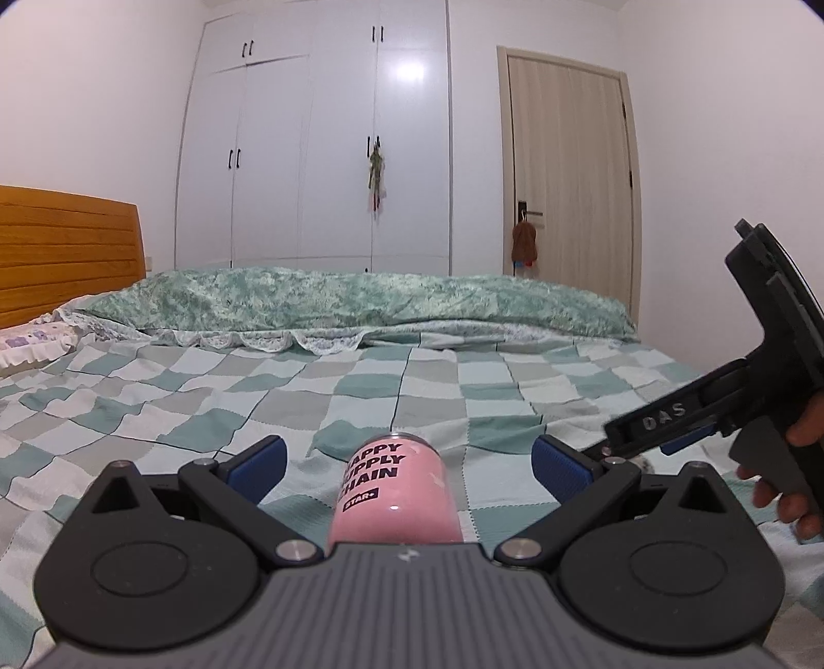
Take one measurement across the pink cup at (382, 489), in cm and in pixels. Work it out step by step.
Actual span ≈ 7.0 cm
Edges: (339, 491), (449, 486)
Span in pixels = √((449 - 339)² + (491 - 486)²) = 110 px
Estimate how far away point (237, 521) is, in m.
0.067
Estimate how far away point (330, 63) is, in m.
1.833
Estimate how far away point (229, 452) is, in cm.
37.3
